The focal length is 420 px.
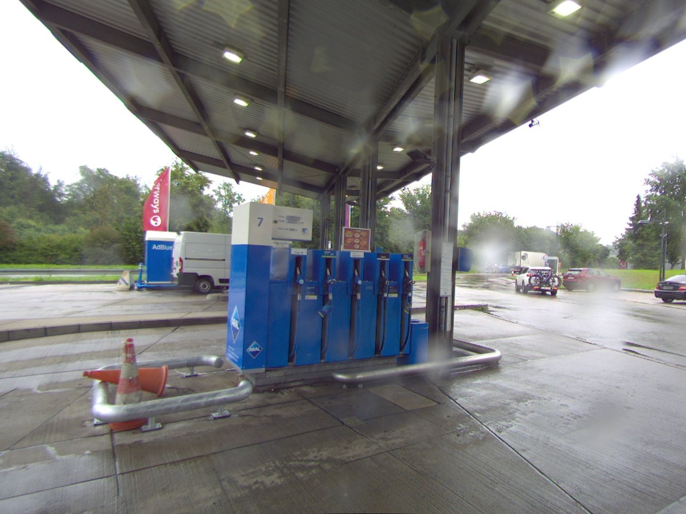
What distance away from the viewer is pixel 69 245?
39.3 m

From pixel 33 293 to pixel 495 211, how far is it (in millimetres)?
73945

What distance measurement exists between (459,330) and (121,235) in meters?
40.4

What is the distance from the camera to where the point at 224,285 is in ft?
15.1

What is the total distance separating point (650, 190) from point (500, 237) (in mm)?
29467

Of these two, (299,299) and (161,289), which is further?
(161,289)

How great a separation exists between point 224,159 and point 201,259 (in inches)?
188

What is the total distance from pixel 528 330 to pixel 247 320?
21.2 ft

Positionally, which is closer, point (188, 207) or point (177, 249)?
point (177, 249)

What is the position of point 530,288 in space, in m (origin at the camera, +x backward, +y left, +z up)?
(-22.59, -10.30, -1.66)

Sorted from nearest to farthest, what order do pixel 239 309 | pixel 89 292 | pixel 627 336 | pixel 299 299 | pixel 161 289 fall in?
pixel 239 309, pixel 299 299, pixel 627 336, pixel 89 292, pixel 161 289

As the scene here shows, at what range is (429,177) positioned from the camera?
623 cm

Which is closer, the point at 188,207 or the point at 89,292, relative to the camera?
the point at 89,292

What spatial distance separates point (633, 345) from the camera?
24.7 feet

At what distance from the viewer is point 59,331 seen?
7993 millimetres

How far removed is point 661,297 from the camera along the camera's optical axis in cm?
2036

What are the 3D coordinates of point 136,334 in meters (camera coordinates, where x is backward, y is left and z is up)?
(-8.07, 3.82, -1.38)

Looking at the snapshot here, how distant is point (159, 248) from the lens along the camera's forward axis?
19339mm

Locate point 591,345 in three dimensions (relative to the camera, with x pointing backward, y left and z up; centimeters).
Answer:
(-719, -439, -150)

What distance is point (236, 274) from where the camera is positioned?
4772 mm

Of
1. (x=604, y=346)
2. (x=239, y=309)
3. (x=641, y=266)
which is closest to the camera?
(x=239, y=309)

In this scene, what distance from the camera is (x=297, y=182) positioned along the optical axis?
23022 mm

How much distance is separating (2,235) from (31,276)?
19.4 m
